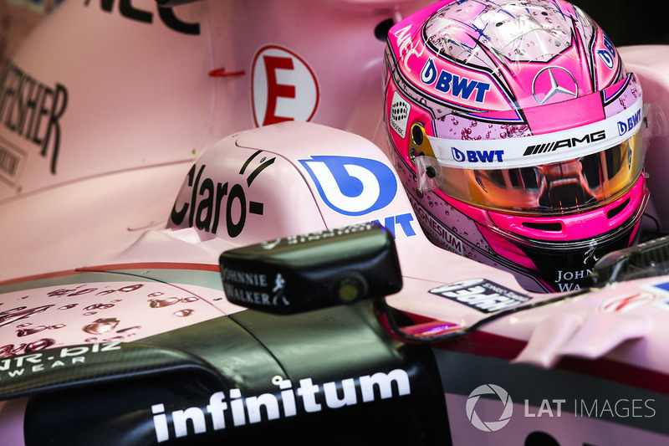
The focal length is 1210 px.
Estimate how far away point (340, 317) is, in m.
1.172
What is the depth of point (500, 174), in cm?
132.8
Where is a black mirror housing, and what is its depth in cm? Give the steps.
Pixel: (313, 269)
Edges: (222, 279), (398, 259)
Apparent span = √((398 - 222)² + (279 - 259)²) = 177 px
Real span ≈ 14.8 cm
Distance = focal length · real span / apparent span = 1210 · 14.8 / 177 = 101.2 cm
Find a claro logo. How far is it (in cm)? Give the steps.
Pixel: (219, 199)
Edges: (172, 221), (275, 158)
Apparent span = √((275 - 172)² + (221 - 158)²) = 121 px
Real span ≈ 13.9 cm
Distance = focal length · real span / apparent span = 1210 · 13.9 / 121 = 139.0 cm
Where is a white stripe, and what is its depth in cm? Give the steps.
Pixel: (538, 145)
Edges: (439, 160), (640, 126)
Apparent span = √((640 - 439)² + (160 - 126)²) = 204 px
Real span ≈ 22.2 cm
Distance = focal length · real span / apparent span = 1210 · 22.2 / 204 = 131.7 cm
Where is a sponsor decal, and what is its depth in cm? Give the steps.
Pixel: (277, 403)
Edges: (154, 423), (407, 381)
Apparent span = √((407 - 154)² + (423 - 381)²) = 256 px
Real span ≈ 23.6 cm
Distance = focal length · real span / apparent span = 1210 · 23.6 / 256 = 111.5 cm
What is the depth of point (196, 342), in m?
1.143
